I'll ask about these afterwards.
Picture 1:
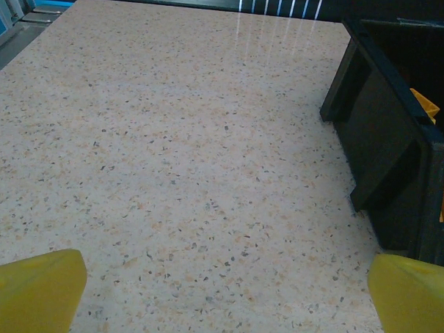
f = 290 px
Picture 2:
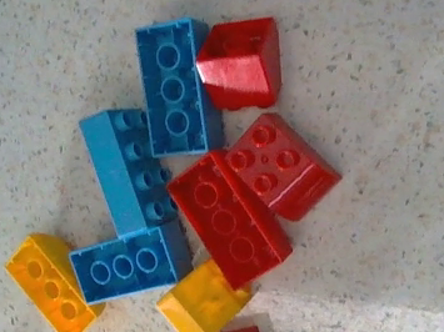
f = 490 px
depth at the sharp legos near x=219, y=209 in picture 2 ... 24.0 cm
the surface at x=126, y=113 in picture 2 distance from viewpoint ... 25.5 cm
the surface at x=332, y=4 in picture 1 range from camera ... 39.7 cm
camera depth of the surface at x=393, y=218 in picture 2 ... 22.9 cm
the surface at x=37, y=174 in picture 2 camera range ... 31.3 cm
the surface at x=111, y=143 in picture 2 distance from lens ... 25.0 cm
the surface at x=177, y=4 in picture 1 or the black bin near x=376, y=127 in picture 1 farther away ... The surface at x=177, y=4 in picture 1
